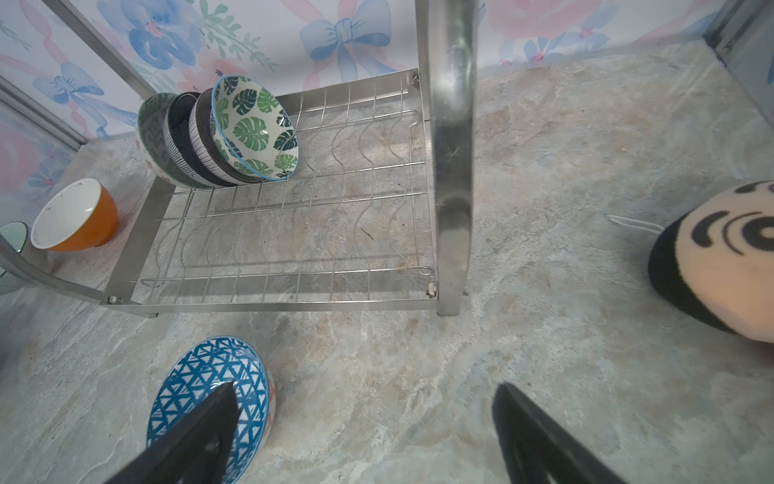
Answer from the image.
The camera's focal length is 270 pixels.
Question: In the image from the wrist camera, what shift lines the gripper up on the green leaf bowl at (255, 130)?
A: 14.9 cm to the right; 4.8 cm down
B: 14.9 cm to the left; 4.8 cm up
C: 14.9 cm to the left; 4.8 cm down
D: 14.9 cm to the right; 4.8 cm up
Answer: B

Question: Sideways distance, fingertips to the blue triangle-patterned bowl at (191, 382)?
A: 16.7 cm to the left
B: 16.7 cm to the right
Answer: A

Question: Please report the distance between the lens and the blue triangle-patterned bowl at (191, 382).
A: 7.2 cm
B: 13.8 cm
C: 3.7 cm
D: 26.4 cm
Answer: D

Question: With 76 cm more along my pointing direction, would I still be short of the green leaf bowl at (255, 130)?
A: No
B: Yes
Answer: A

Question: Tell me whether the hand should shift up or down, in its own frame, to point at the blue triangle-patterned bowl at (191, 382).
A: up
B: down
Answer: B

